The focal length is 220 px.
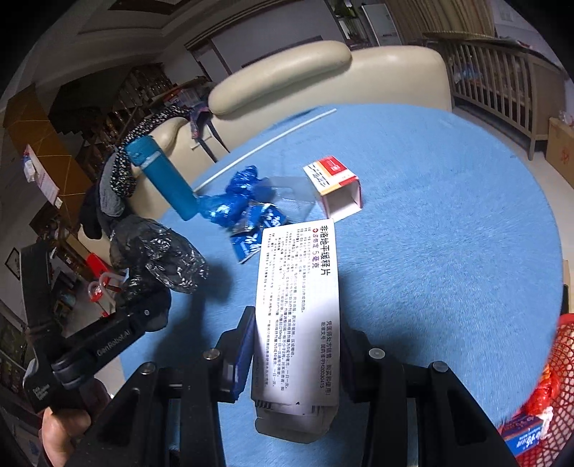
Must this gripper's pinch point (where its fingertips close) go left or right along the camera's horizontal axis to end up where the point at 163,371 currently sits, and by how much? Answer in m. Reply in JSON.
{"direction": "left", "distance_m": 0.050}

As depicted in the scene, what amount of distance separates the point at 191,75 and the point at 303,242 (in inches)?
200.29

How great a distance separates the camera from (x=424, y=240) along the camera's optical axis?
0.637 feet

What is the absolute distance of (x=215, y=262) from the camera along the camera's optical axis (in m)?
0.314

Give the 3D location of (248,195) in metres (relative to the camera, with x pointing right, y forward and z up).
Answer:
(-0.062, 0.315, 0.086)

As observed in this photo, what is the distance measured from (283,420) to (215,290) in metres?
0.218

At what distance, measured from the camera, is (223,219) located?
0.310 metres

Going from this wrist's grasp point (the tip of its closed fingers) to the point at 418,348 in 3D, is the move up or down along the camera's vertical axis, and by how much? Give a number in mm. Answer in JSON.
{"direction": "down", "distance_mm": 37}

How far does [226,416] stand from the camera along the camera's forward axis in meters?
0.158

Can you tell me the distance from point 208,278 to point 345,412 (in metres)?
0.243

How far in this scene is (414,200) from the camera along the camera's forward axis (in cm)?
23.0

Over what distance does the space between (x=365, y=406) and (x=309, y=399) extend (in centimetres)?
8.4

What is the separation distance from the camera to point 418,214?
216 millimetres

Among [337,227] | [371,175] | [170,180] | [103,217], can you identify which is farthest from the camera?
[103,217]

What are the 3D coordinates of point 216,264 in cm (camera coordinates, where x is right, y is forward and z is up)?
(-10.7, 30.7, -1.7)

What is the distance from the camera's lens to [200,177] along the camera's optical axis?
0.649 metres

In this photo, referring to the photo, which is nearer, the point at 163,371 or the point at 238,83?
the point at 163,371

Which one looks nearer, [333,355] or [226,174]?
[333,355]

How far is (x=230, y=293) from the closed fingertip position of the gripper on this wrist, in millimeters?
150

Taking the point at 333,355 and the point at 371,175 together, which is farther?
the point at 371,175

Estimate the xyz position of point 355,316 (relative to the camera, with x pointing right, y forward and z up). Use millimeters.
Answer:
(57, 180, -55)

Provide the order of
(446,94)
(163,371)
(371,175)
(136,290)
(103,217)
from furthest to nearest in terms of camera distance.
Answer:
1. (103,217)
2. (446,94)
3. (371,175)
4. (136,290)
5. (163,371)

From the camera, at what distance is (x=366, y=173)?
301mm

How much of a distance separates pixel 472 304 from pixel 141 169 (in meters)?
0.558

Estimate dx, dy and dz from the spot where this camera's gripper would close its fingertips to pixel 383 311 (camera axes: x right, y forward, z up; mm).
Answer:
(78, 42, -13)

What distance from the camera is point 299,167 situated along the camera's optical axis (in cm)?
39.5

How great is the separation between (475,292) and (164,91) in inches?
197.54
